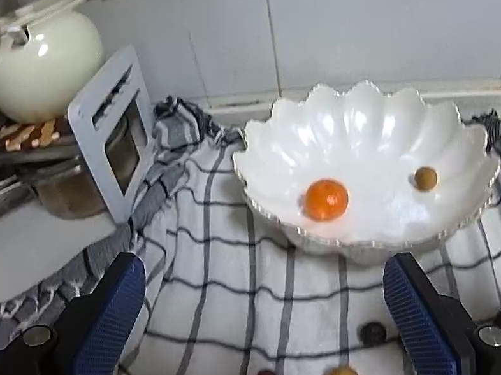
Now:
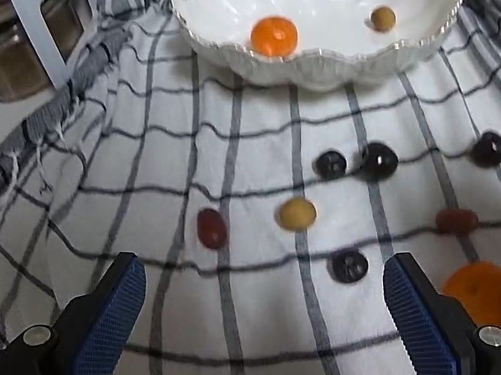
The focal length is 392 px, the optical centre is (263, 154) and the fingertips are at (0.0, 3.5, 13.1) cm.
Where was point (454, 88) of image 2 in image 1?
[484, 255]
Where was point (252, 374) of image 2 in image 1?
out of view
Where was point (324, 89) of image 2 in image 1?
[371, 263]
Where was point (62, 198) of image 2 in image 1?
[132, 344]
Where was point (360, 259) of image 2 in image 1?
out of view
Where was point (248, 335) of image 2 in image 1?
out of view
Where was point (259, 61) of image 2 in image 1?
[314, 237]
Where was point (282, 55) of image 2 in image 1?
[334, 219]
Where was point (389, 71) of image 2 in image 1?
[430, 249]
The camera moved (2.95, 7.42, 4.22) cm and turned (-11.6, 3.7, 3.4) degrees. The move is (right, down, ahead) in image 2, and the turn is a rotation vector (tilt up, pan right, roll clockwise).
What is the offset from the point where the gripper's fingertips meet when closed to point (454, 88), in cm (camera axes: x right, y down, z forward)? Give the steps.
In image 1: (484, 255)
Lens distortion: too large to triangulate
Depth by eye ≈ 31.4 cm
Right of the camera ≈ 16.8 cm
Down from the camera ≈ -5.8 cm
Offset = (right, down, depth) − fingertips = (16.8, -5.8, 31.4) − (0.0, 3.5, 13.1) = (16.8, -9.3, 18.3) cm
Would closing now pinch that exact spot? no
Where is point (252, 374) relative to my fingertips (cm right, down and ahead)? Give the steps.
In image 1: out of view, so can't triangulate
Depth by eye ≈ 19.2 cm
Right of the camera ≈ -0.6 cm
Down from the camera ≈ 12.1 cm
Offset = (right, down, depth) − fingertips = (-0.6, 12.1, 19.2) − (0.0, 3.5, 13.1) = (-0.6, 8.6, 6.1) cm
Would closing now pinch that exact spot? no
